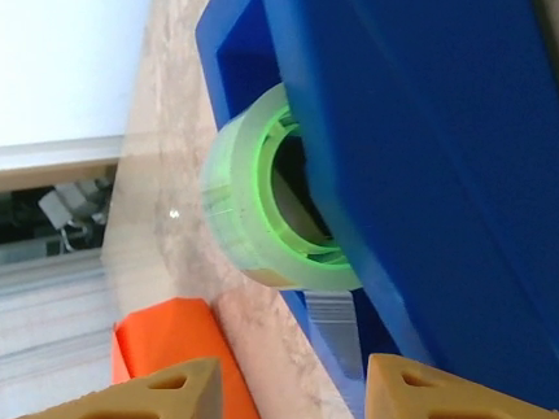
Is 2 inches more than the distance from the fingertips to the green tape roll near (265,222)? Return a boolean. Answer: True
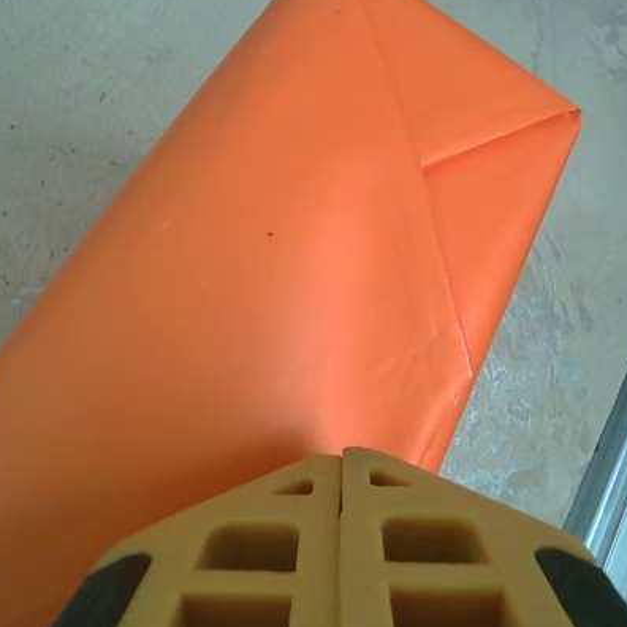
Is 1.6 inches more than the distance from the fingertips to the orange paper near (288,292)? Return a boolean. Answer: True
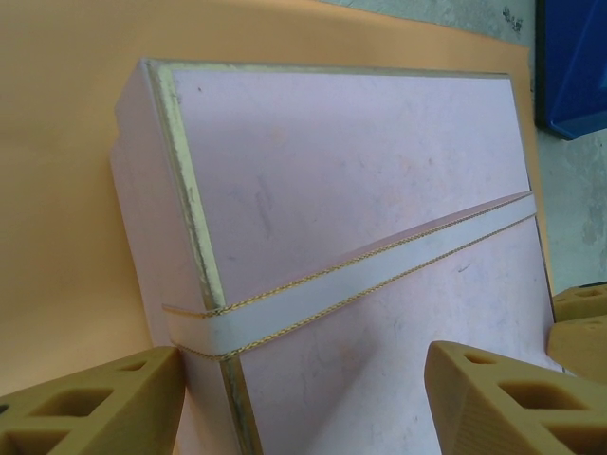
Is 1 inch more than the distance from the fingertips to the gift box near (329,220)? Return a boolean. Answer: False
